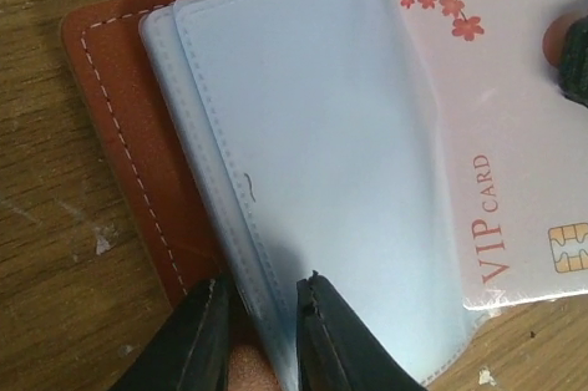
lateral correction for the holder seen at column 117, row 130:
left
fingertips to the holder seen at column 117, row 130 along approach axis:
0.4 inches
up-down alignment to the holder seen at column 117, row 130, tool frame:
up by 1.3 inches
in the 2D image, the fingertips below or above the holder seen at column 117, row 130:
below
